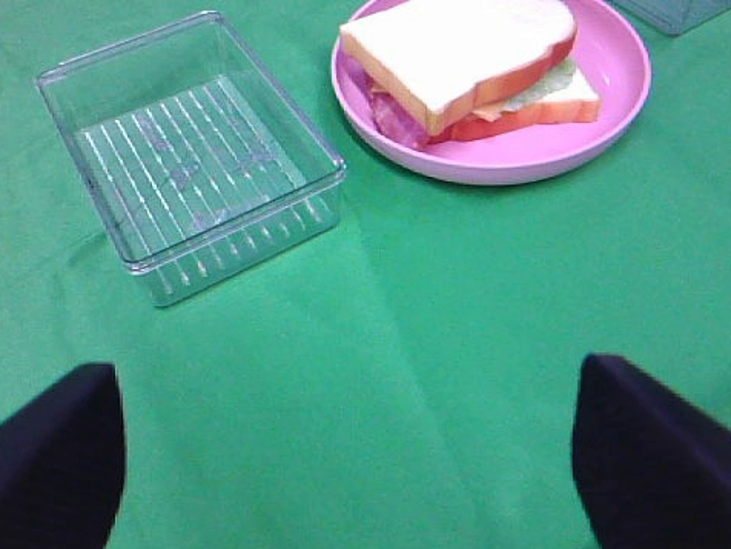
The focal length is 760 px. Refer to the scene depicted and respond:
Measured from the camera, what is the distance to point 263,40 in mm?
574

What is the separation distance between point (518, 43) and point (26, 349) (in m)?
0.345

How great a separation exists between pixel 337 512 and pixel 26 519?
28.6 cm

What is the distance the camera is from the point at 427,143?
49.3 centimetres

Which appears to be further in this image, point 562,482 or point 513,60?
point 513,60

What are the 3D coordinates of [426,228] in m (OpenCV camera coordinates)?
(0.037, -0.028, 0.458)

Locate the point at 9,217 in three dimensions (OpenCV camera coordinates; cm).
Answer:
(-22.5, -3.6, 47.7)

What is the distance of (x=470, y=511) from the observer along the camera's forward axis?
360mm

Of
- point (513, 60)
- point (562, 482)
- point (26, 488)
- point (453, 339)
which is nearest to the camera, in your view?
point (26, 488)

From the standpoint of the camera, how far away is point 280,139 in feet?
1.632

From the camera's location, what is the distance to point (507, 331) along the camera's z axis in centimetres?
41.5

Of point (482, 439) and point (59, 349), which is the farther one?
point (59, 349)

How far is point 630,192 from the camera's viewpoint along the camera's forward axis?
469 mm

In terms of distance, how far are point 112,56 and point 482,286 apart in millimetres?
290

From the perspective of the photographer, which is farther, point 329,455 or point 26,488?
point 329,455

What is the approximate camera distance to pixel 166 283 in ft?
1.366

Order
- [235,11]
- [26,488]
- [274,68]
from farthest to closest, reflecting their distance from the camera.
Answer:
[235,11] > [274,68] > [26,488]

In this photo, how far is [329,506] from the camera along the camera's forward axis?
36.3 centimetres

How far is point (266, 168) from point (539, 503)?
0.261 metres

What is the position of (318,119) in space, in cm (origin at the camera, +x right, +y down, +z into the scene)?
(-3.2, -10.8, 51.8)

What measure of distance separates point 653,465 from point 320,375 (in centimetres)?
31.2

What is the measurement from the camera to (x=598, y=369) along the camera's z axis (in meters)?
0.113

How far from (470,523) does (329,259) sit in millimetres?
166
